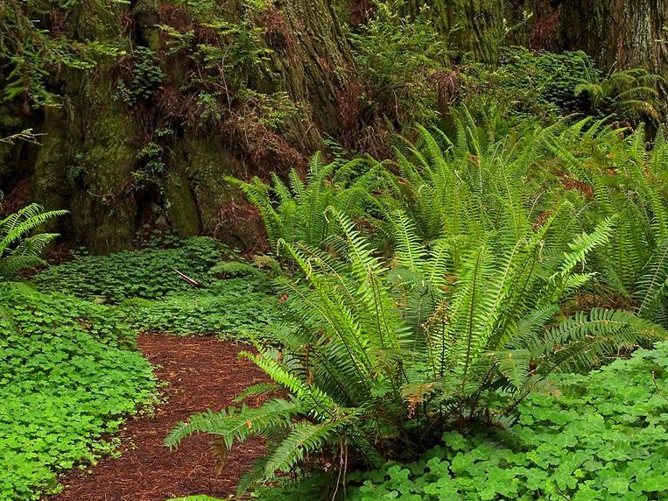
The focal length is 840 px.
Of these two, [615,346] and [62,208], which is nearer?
[615,346]

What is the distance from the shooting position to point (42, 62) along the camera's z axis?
646 cm

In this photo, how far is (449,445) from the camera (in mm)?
3501

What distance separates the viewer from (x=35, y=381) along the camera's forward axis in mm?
5179

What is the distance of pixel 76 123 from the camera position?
847 centimetres

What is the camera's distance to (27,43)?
6.58m

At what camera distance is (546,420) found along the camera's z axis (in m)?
3.57

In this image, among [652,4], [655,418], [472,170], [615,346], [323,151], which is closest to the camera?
[655,418]

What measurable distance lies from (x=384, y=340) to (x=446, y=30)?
8145 millimetres

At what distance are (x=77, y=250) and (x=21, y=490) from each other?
4.46 metres

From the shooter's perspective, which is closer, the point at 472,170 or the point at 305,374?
the point at 305,374

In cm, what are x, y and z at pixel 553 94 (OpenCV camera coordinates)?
(284, -201, 1087)

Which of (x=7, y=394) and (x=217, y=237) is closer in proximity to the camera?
(x=7, y=394)

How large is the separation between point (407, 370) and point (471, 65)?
7.72m

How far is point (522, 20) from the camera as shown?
11.4 meters

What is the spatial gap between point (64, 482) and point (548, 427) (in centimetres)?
251

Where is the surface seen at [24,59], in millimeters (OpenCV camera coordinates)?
(-2197, -1353, 6146)

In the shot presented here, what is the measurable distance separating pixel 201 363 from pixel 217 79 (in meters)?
3.34

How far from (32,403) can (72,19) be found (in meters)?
4.81

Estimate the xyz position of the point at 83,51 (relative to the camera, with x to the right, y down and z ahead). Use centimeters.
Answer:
(-182, -145, 628)

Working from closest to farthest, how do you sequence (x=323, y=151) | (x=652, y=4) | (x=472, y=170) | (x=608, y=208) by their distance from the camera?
(x=608, y=208)
(x=472, y=170)
(x=323, y=151)
(x=652, y=4)

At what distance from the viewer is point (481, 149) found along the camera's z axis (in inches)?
335

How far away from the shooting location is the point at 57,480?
14.3 feet
